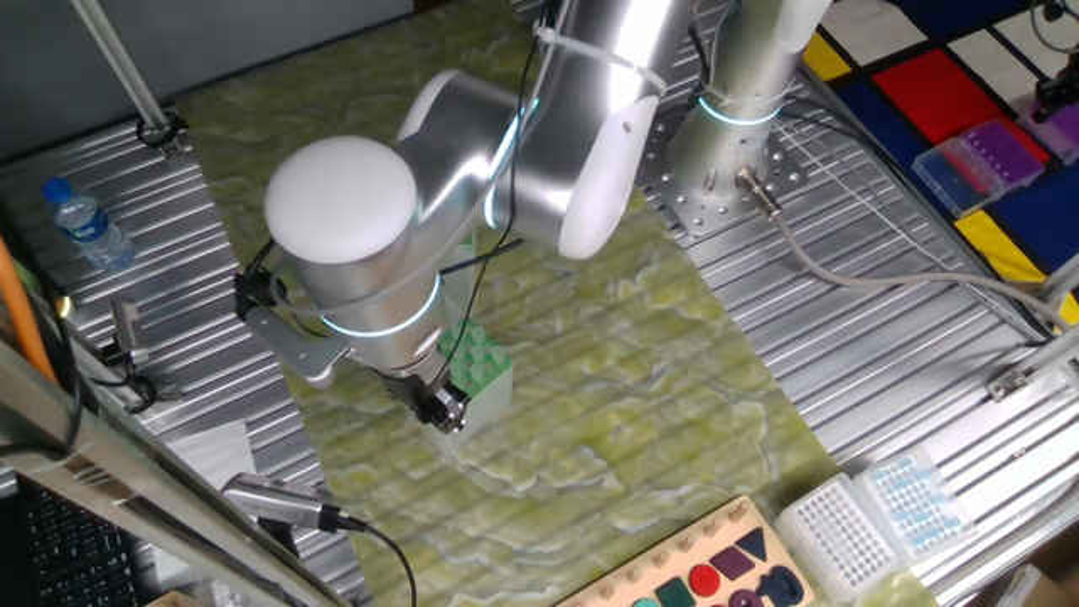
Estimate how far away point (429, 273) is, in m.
0.57
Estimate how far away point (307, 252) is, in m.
0.47
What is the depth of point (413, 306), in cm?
57.1
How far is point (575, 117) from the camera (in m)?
0.53
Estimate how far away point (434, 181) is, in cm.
50.4
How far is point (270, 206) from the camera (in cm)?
45.3
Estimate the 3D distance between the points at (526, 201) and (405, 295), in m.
0.11
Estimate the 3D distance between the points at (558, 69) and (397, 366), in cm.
27.0
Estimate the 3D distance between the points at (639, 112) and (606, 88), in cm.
2.9
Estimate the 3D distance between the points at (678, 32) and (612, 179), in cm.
11.2
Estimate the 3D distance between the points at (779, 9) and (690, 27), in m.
0.41
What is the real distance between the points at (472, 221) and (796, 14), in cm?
54.7
